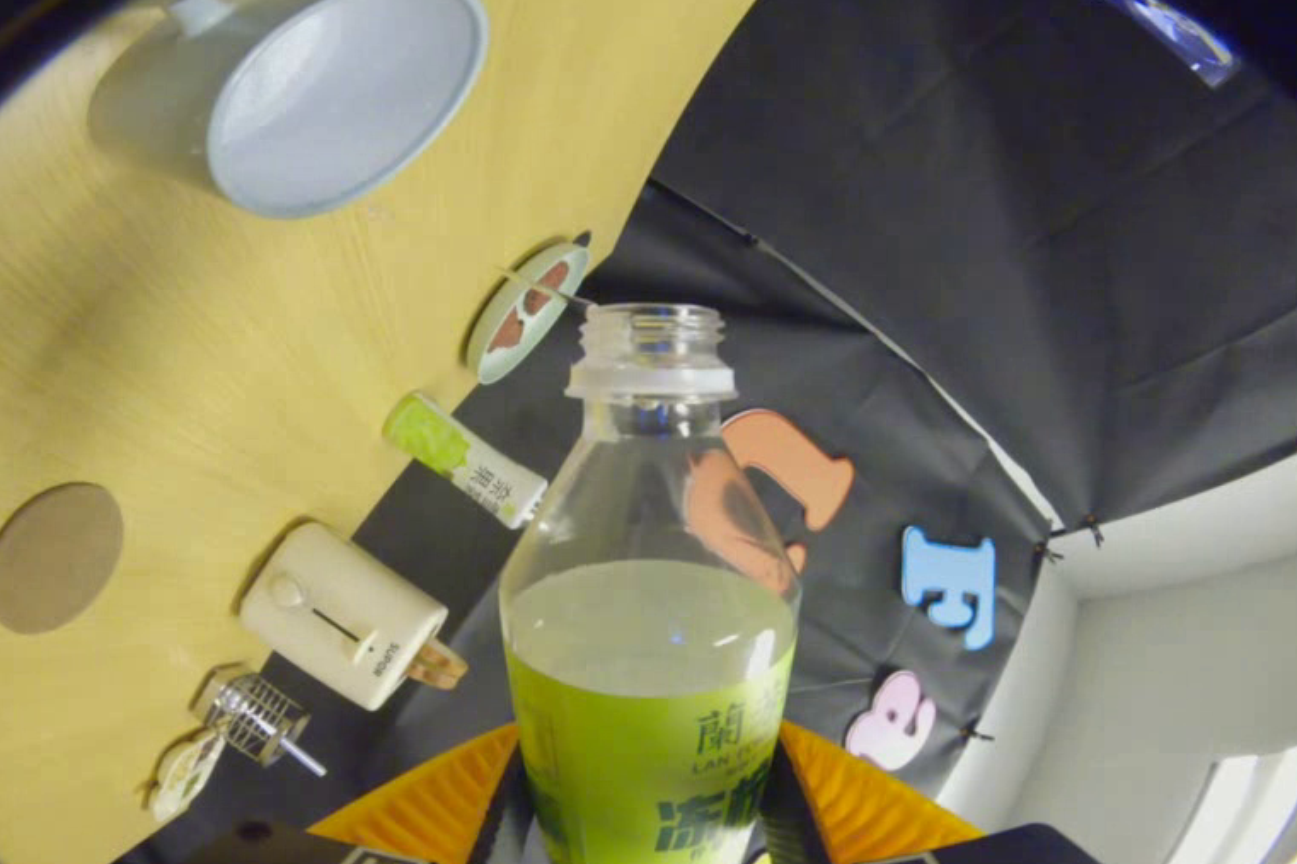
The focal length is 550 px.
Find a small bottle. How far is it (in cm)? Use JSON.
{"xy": [651, 581], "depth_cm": 9.5}
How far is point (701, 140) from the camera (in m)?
0.783
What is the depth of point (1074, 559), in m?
1.242
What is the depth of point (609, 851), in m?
0.103
